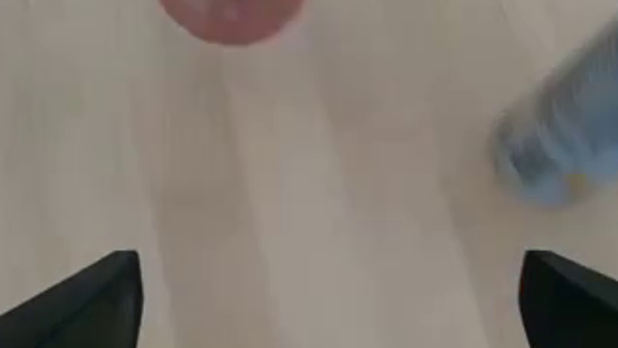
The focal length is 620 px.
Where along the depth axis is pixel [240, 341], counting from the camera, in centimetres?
Estimated at 27.8 cm.
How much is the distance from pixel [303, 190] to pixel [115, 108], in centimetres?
10.0 cm
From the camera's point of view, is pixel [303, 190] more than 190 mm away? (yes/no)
yes
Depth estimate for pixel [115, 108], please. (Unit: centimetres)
Pixel [115, 108] sits about 30.1 cm away.
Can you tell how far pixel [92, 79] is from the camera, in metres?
0.303 m.
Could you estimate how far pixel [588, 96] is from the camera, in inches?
The depth is 9.6 in.
